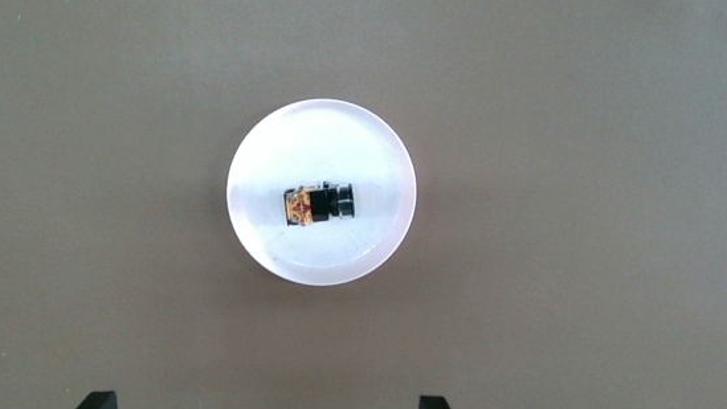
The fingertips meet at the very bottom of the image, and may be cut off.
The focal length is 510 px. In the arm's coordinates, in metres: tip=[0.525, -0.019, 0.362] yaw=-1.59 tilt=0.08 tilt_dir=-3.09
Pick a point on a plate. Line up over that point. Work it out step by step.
Plate: pixel (317, 140)
Where the gripper would land: (289, 214)
Error right in the image ≈ 0.028 m
Error up in the image ≈ 0.069 m
Image right, in the arm's axes = (cos(yaw), sin(yaw)) = (cos(-1.59), sin(-1.59)) = (-0.019, -1.000)
Image up, in the arm's axes = (-sin(yaw), cos(yaw)) = (1.000, -0.019)
Move = error right × image right + error up × image up = 0.028 × (-0.019, -1.000) + 0.069 × (1.000, -0.019) = (0.068, -0.029) m
New position = tip + move = (0.525, -0.019) + (0.068, -0.029) = (0.593, -0.048) m
Distance to move = √(0.068² + (-0.029)²) = 0.074 m
Lined up before moving (within 0.02 m)? 0.074 ≥ 0.02, so no
